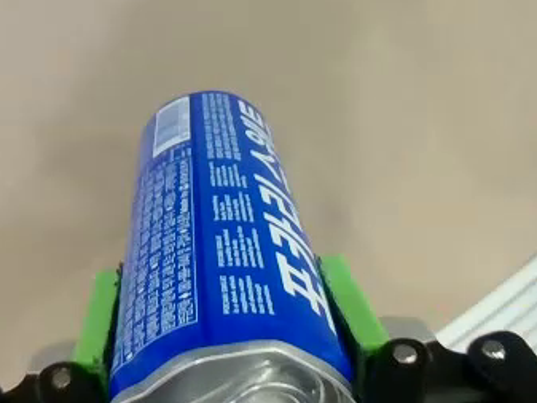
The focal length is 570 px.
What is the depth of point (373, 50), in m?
0.265
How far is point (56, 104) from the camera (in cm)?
25.6
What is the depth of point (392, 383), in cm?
9.2
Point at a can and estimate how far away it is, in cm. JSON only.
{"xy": [231, 371], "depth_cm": 9.7}
